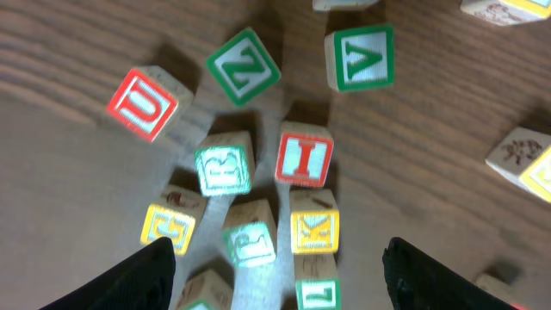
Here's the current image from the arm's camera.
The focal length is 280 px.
Relative to the gripper's fingertips, which is farther away, the cube located at column 250, row 233 or the green block located at column 318, row 293? Answer in JSON. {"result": "green block"}
Seen from the wrist camera, is moving the yellow block located at column 167, row 223 toward the cube located at column 250, row 233 a move to the right or to the left? Answer in JSON. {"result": "right"}
Relative to the photo, should the green block located at column 318, row 293 be pushed down or up so it arrives at the yellow block located at column 167, row 223? Answer in JSON. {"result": "up"}
